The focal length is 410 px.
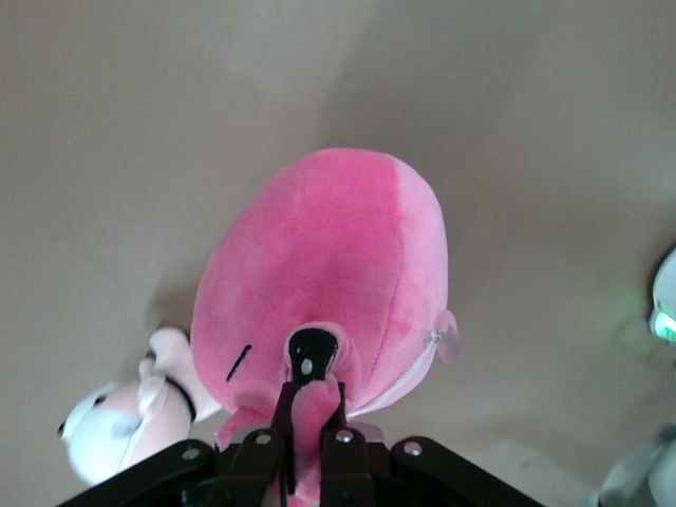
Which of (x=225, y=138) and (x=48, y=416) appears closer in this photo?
(x=225, y=138)

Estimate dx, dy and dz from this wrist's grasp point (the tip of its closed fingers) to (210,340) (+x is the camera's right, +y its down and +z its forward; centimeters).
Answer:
(-4.9, -2.1, 2.3)

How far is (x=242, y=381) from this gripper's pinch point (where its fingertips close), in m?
0.031

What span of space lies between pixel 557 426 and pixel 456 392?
19.2 cm

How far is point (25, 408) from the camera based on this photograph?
1.823 feet

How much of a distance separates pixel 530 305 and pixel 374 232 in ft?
1.379

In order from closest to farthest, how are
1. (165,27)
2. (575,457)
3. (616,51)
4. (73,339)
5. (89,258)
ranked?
(165,27) < (616,51) < (89,258) < (73,339) < (575,457)

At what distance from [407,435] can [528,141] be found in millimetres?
456

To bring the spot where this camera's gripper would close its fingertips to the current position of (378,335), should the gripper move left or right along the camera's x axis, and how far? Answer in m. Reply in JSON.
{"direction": "right", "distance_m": 0.027}

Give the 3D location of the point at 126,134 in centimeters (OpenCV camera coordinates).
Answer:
(-21.4, -12.1, 40.5)

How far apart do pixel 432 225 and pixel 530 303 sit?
390 millimetres

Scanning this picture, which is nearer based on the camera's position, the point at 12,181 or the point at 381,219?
the point at 381,219

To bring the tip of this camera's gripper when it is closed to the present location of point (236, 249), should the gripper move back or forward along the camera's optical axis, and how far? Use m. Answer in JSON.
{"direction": "forward", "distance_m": 0.040}

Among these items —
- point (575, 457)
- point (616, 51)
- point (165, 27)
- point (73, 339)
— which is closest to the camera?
point (165, 27)

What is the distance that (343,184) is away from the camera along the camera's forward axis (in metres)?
0.205

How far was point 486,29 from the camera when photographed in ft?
1.256

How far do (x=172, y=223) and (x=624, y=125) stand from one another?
1.641 feet

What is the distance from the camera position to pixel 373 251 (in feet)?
0.613

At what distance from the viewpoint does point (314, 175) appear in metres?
0.213

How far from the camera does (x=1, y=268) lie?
18.21 inches

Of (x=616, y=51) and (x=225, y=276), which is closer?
(x=225, y=276)

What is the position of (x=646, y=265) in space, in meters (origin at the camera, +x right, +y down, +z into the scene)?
(0.390, 0.013, 0.515)

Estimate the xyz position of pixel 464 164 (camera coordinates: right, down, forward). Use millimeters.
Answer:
(134, -98, 441)

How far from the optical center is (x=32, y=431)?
0.577 meters

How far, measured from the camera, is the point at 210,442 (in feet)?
1.990

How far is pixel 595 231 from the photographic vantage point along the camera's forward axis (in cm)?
48.8

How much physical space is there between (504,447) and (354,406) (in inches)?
24.08
